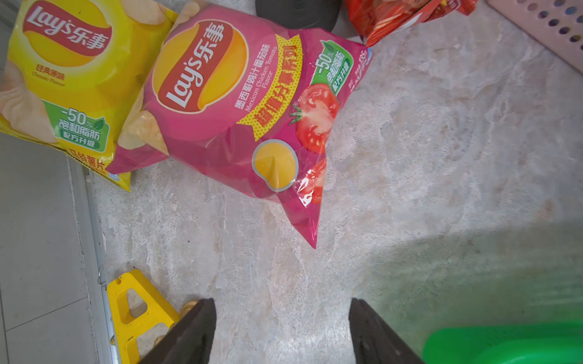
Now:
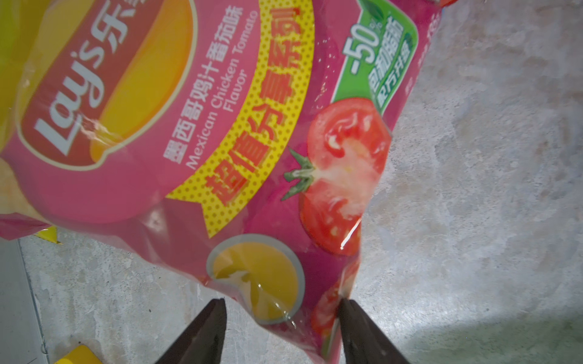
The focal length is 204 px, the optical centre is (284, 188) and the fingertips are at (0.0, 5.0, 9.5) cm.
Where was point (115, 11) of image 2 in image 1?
[206, 44]
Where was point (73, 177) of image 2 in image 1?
[189, 117]
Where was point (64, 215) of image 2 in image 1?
[180, 138]
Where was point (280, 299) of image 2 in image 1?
[287, 172]
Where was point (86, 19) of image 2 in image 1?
[190, 47]
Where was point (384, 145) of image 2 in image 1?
[335, 106]
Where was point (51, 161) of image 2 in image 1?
[176, 111]
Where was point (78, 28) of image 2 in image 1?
[186, 51]
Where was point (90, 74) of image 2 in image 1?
[195, 72]
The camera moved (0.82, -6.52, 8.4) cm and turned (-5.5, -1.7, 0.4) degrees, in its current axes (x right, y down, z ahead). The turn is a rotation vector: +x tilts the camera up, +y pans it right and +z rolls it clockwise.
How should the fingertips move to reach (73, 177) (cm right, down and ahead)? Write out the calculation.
Match in image 1: (189, 117)
Lens distortion: small
Without the rotation = (189, 117) rotated by (5.5, 1.7, -0.4) degrees = (192, 96)
Disparity in x = 192 − 73 = 119 px
Pixels from centre = 192 − 284 = -92 px
Depth = (focal length × move right − pixels from centre × move ahead) / disparity = (204 × 0.82 − (-92) × 8.4) / 119 = (167.28 − (-772.8)) / 119 = 940.08 / 119 = 7.9 cm
Right of the camera = (x − centre x) × depth / focal length = (73 − 284) × 7.9 / 204 = -8.2 cm
Down from the camera = (y − centre y) × depth / focal length = (177 − 188) × 7.9 / 204 = -0.4 cm
Offset = (right, down, depth) − fingertips = (-8.2, -0.4, 7.9) − (0.0, 5.0, 9.5) = (-8.2, -5.4, -1.6) cm
Between the fingers? no
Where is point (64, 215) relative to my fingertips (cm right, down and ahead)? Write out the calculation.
Match in image 1: (180, 138)
Lens distortion: small
Without the rotation = (180, 138) rotated by (5.5, 1.7, -0.4) degrees = (184, 118)
Disparity in x = 184 − 64 = 120 px
Pixels from centre = 184 − 284 = -100 px
Depth = (focal length × move right − pixels from centre × move ahead) / disparity = (204 × 0.82 − (-100) × 8.4) / 120 = (167.28 − (-840)) / 120 = 1007.28 / 120 = 8.4 cm
Right of the camera = (x − centre x) × depth / focal length = (64 − 284) × 8.4 / 204 = -9.1 cm
Down from the camera = (y − centre y) × depth / focal length = (215 − 188) × 8.4 / 204 = 1.1 cm
Offset = (right, down, depth) − fingertips = (-9.1, 1.1, 8.4) − (0.0, 5.0, 9.5) = (-9.1, -3.9, -1.1) cm
Between the fingers? no
